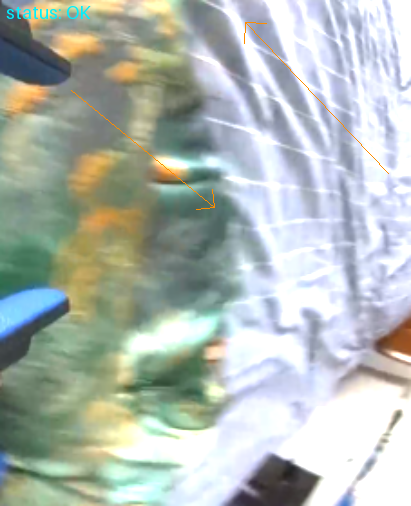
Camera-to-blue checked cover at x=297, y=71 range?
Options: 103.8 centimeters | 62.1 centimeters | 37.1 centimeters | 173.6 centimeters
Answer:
37.1 centimeters
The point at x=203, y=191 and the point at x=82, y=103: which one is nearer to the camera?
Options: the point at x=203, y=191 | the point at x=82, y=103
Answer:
the point at x=82, y=103
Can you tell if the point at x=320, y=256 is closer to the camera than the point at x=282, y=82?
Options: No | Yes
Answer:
No
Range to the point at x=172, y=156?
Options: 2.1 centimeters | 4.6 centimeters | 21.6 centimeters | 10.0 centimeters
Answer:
21.6 centimeters
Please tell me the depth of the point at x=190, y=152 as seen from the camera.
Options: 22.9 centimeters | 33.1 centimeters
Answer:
22.9 centimeters
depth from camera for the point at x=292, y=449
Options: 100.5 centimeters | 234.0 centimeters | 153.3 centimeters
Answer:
153.3 centimeters
